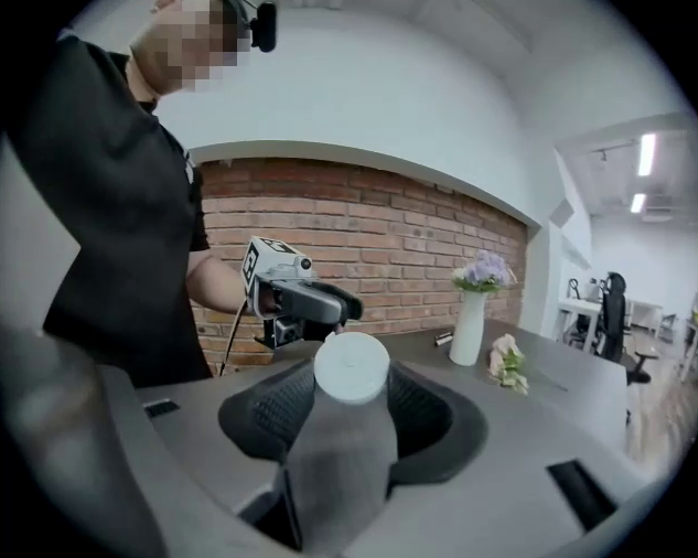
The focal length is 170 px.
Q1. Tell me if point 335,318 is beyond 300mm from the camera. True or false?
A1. false

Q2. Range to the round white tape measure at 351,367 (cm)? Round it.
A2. Close to 10cm.

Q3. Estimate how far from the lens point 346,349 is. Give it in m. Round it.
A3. Its depth is about 0.10m.

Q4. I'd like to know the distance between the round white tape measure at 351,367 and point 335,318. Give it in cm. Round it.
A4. About 6cm.

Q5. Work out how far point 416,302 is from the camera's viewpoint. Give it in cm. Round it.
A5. Depth: 71cm.

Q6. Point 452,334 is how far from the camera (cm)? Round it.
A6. 65cm, roughly.

